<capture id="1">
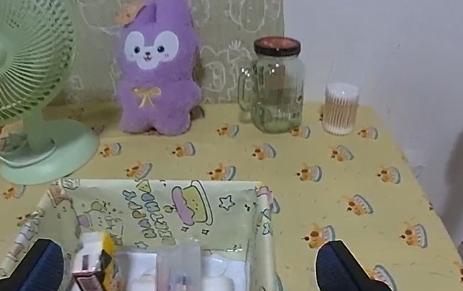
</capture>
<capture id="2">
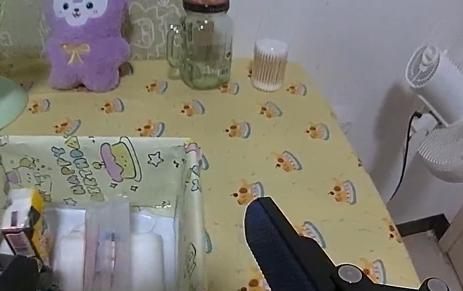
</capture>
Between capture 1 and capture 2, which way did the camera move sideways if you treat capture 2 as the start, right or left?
left
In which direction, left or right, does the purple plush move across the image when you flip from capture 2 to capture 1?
right
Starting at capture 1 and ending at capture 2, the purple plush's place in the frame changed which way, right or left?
left
